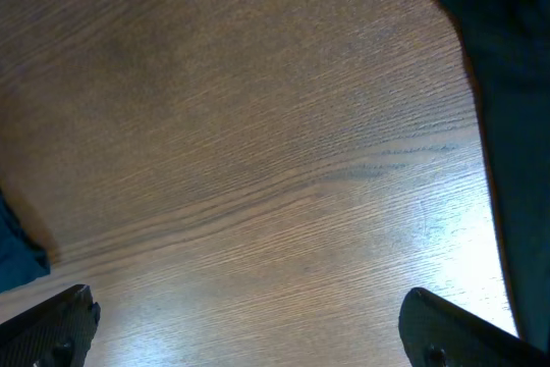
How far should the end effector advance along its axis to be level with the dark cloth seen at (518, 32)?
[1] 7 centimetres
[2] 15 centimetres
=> 2
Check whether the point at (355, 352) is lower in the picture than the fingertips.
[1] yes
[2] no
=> 1
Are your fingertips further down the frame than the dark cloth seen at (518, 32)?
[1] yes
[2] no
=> 1
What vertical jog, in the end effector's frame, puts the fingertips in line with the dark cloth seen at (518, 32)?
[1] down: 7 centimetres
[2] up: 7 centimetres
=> 2
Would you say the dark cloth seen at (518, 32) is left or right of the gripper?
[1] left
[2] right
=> 2
